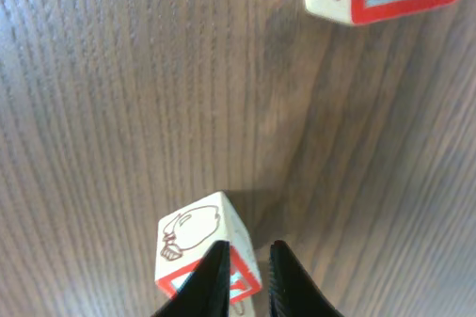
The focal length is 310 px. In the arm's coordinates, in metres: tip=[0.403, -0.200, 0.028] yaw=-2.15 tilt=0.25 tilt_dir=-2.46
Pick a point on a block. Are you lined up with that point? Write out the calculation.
Block: at (352, 1)
Spot straight below the gripper: (228, 201)
Offset right in the image: about 0.027 m
Offset up in the image: about 0.072 m
Image right, in the arm's axes = (cos(yaw), sin(yaw)) = (cos(-2.15), sin(-2.15)) = (-0.547, -0.837)
Image up, in the arm's axes = (-sin(yaw), cos(yaw)) = (0.837, -0.547)
Move = offset right * image right + offset up * image up = 0.027 * (-0.547, -0.837) + 0.072 * (0.837, -0.547) = (0.045, -0.062) m
Target = tip + move = (0.403, -0.200) + (0.045, -0.062) = (0.448, -0.262) m
Length of the move = sqrt(0.045^2 + (-0.062)^2) = 0.077 m
Lined up (within 0.02 m)? 0.077 >= 0.02, so no
